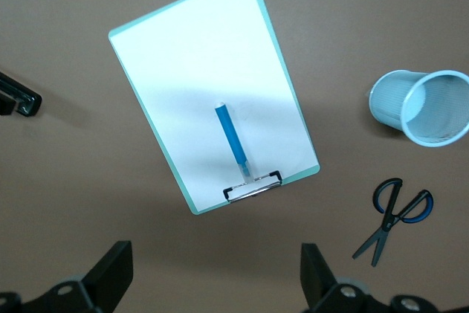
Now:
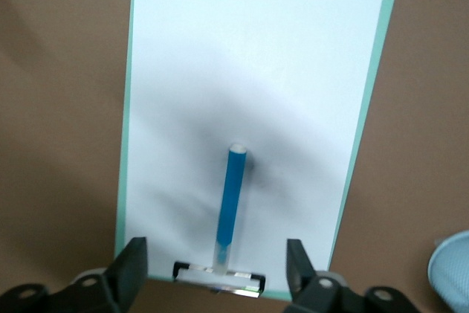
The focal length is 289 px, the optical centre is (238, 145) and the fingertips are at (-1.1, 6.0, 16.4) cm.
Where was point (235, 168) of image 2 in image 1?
[223, 116]
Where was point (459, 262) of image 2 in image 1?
[385, 98]
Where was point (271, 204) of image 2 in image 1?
[257, 126]
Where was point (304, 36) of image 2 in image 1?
[218, 25]
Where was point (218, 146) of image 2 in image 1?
[208, 109]
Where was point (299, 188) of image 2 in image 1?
[266, 109]
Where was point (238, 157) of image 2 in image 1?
[221, 109]
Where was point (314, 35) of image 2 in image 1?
[224, 21]
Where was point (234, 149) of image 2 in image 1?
[217, 106]
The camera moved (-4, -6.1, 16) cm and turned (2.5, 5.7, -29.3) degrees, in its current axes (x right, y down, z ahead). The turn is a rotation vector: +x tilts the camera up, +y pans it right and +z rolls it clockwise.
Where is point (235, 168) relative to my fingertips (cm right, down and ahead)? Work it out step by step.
Same point in image 1: (223, 116)
Lens distortion: small
With the camera's turn undone = (223, 116) rotated by (-2.5, -5.7, 29.3) degrees = (208, 117)
Disparity in y = 117 - 168 = -51 px
Pixels from centre = 117 - 145 = -28 px
Depth = (focal length * move down - pixels from centre * move ahead) / disparity = (289 * (-6.1) - (-28) * 16) / (-51) = (-1762.9 - (-448)) / (-51) = -1314.9 / (-51) = 25.8 cm
Right of the camera = (x - centre x) * depth / focal length = (235 - 238) * 25.8 / 289 = -0.3 cm
Down from the camera = (y - centre y) * depth / focal length = (168 - 145) * 25.8 / 289 = 2.1 cm
Offset = (right, down, depth) - fingertips = (-0.3, 2.1, 25.8) - (-1.1, 6.0, 16.4) = (0.8, -3.9, 9.4) cm
Between the fingers? no
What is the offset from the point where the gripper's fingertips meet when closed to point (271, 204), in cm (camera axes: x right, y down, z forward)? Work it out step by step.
Same point in image 1: (257, 126)
Lens distortion: small
With the camera's turn undone = (257, 126) rotated by (-2.5, -5.7, 29.3) degrees = (233, 143)
Disparity in y = 143 - 204 = -61 px
Pixels from centre = 143 - 145 = -2 px
Depth = (focal length * move down - pixels from centre * move ahead) / disparity = (289 * (-6.1) - (-2) * 16) / (-61) = (-1762.9 - (-32)) / (-61) = -1730.9 / (-61) = 28.4 cm
Right of the camera = (x - centre x) * depth / focal length = (271 - 238) * 28.4 / 289 = 3.2 cm
Down from the camera = (y - centre y) * depth / focal length = (204 - 145) * 28.4 / 289 = 5.8 cm
Offset = (right, down, depth) - fingertips = (3.2, 5.8, 28.4) - (-1.1, 6.0, 16.4) = (4.3, -0.2, 12.0) cm
Between the fingers? no
